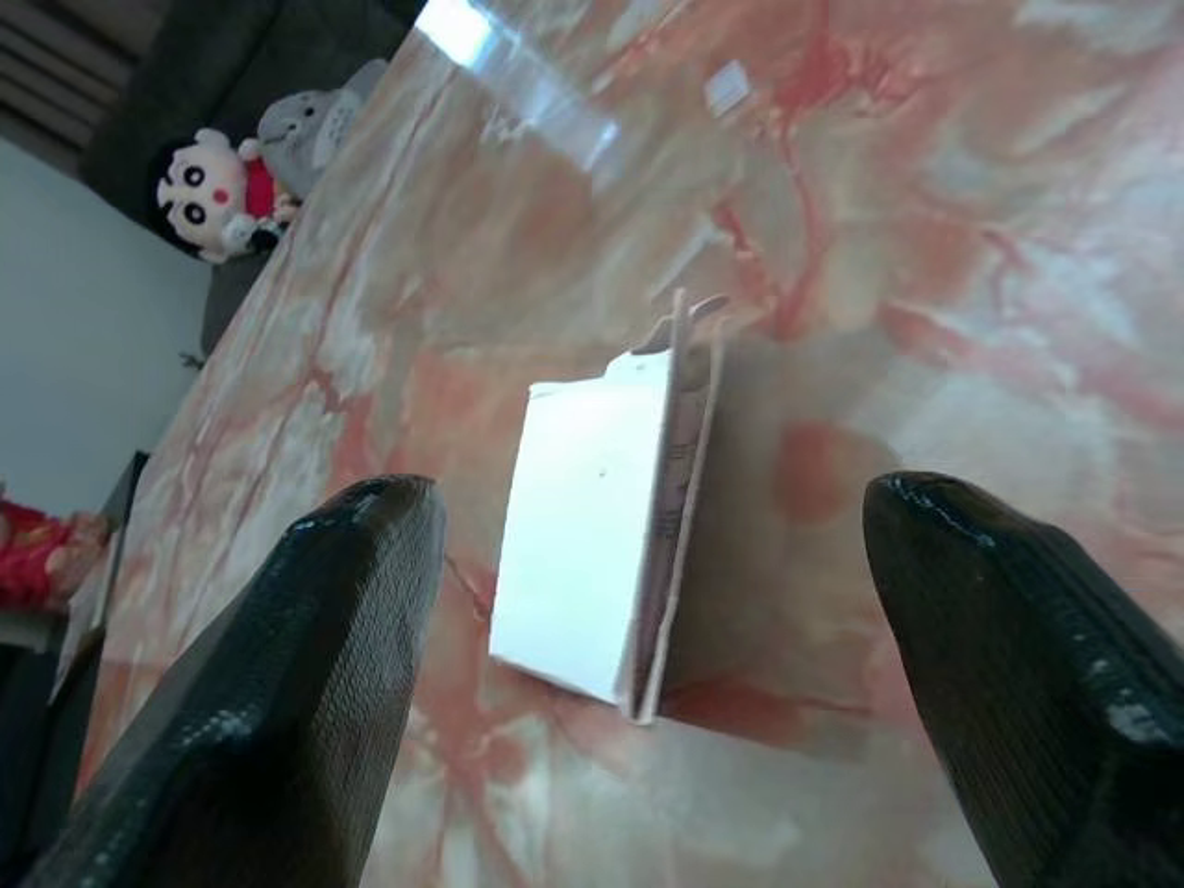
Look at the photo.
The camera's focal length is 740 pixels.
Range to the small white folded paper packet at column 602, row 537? 19.0 cm
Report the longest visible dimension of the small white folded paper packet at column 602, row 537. 9.4 cm
